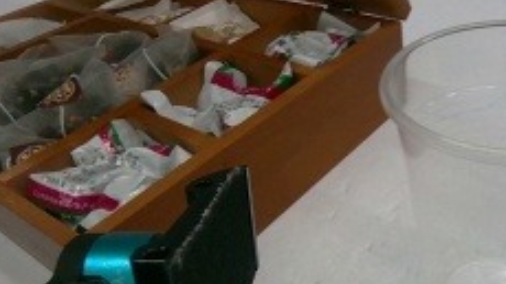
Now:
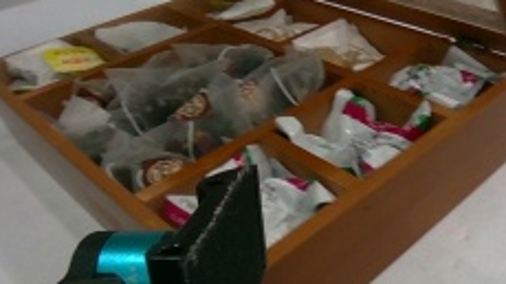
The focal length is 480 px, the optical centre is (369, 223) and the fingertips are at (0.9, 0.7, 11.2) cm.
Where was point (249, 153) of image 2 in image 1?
[115, 128]
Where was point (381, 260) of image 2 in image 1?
[258, 218]
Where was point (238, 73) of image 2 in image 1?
[116, 59]
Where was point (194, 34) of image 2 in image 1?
[72, 25]
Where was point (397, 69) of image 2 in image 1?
[271, 39]
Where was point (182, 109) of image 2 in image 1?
[51, 95]
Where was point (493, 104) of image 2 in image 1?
[355, 59]
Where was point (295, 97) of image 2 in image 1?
[166, 74]
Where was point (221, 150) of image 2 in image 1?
[85, 128]
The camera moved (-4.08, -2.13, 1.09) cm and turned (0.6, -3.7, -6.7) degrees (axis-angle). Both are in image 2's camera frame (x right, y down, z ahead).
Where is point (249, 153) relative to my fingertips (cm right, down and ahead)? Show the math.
In image 1: (115, 128)
Lens distortion: small
With the camera's turn undone = (115, 128) rotated by (-0.6, 3.7, 6.7) degrees = (166, 110)
Disparity in x = 166 − 249 = -83 px
Pixels from centre = 166 − 369 = -203 px
Depth = (focal length × move right − pixels from centre × move ahead) / disparity = (480 × (-4.08) − (-203) × 1.09) / (-83) = (-1958.4 − (-221.27)) / (-83) = -1737.13 / (-83) = 20.9 cm
Right of the camera = (x − centre x) × depth / focal length = (249 − 369) × 20.9 / 480 = -5.2 cm
Down from the camera = (y − centre y) × depth / focal length = (153 − 223) × 20.9 / 480 = -3.0 cm
Offset = (right, down, depth) − fingertips = (-5.2, -3.0, 20.9) − (0.9, 0.7, 11.2) = (-6.1, -3.7, 9.7) cm
Would closing now pinch that exact spot? no
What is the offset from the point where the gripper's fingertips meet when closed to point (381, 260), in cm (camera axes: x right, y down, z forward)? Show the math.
In image 1: (258, 218)
Lens distortion: small
With the camera's turn undone = (258, 218) rotated by (-0.6, 3.7, 6.7) degrees = (291, 212)
Disparity in x = 291 − 381 = -90 px
Pixels from centre = 291 − 369 = -78 px
Depth = (focal length × move right − pixels from centre × move ahead) / disparity = (480 × (-4.08) − (-78) × 1.09) / (-90) = (-1958.4 − (-85.02)) / (-90) = -1873.38 / (-90) = 20.8 cm
Right of the camera = (x − centre x) × depth / focal length = (381 − 369) × 20.8 / 480 = 0.5 cm
Down from the camera = (y − centre y) × depth / focal length = (260 − 223) × 20.8 / 480 = 1.6 cm
Offset = (right, down, depth) − fingertips = (0.5, 1.6, 20.8) − (0.9, 0.7, 11.2) = (-0.4, 0.9, 9.6) cm
Would closing now pinch that exact spot? no
